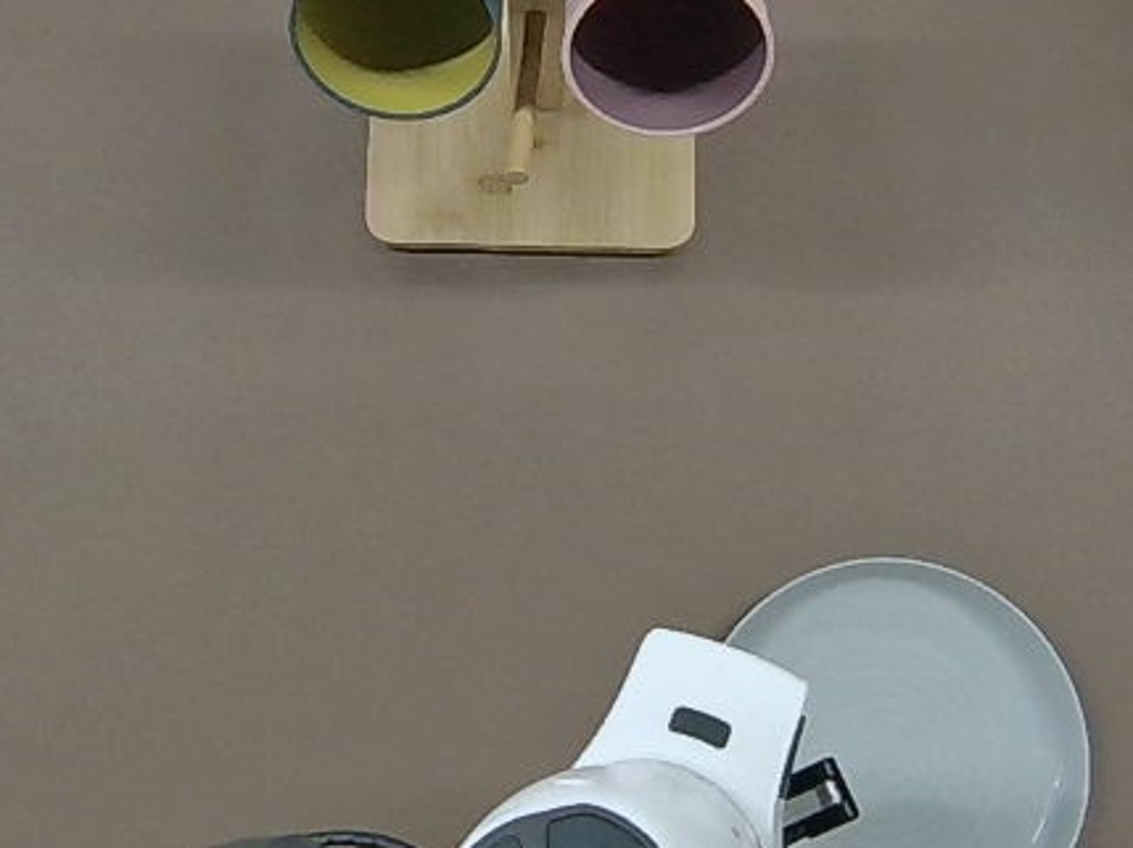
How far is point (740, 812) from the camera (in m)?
0.631
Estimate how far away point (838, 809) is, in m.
0.740
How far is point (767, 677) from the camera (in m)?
0.655
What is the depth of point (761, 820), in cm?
63.5
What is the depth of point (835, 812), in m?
0.742
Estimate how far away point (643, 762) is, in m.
0.630
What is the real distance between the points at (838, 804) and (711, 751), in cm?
11.7
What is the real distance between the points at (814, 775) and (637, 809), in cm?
23.2
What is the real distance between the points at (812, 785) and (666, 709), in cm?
12.1
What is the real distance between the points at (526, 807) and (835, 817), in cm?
25.1
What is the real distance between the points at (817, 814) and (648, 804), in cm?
23.6
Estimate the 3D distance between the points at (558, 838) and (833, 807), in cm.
25.6
